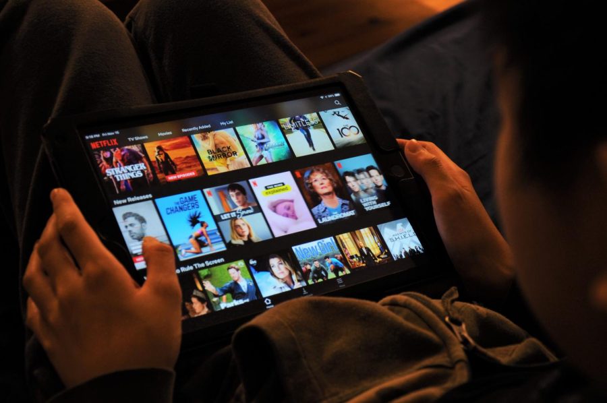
How far away does the tablet sit from the point where this was shot? (in m) Round it. Digits only.

0.67

How long is the tablet, as best you can tell? (in m) Round it. Digits only.

0.27

